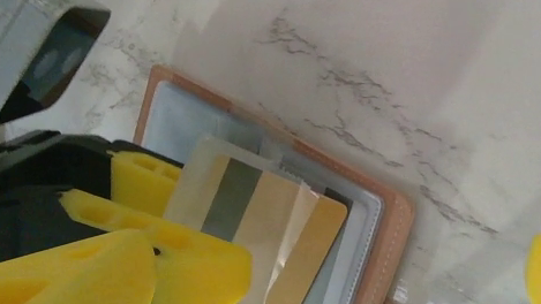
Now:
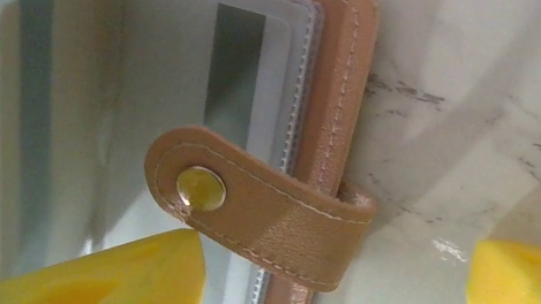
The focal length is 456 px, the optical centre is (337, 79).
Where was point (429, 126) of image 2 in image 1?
[487, 246]
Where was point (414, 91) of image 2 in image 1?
[479, 223]
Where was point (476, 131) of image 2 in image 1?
[516, 254]
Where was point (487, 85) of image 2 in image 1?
[524, 227]
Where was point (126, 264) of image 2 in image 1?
on the gripper
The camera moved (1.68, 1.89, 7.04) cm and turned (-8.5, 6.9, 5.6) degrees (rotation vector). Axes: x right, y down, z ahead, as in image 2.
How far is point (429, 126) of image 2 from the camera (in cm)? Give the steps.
Same point in image 1: (487, 246)
Lens distortion: small
With the camera's turn undone = (487, 246) rotated by (8.5, -6.9, -5.6) degrees = (435, 157)
Shift in y = 157 − 126 = 31 px
Pixels from centre = 157 − 79 = 78 px
Depth = (focal length × move down − pixels from centre × move ahead) / shift = (456 × 1.89 − 78 × 7.04) / 31 = (861.84 − 549.12) / 31 = 312.72 / 31 = 10.1 cm
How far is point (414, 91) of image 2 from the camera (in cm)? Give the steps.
Same point in image 1: (479, 223)
Lens distortion: small
With the camera's turn undone = (479, 223) rotated by (8.5, -6.9, -5.6) degrees = (426, 137)
Shift in y = 137 − 91 = 46 px
Pixels from centre = 137 − 79 = 58 px
Depth = (focal length × move down − pixels from centre × move ahead) / shift = (456 × 1.89 − 58 × 7.04) / 46 = (861.84 − 408.32) / 46 = 453.52 / 46 = 9.9 cm
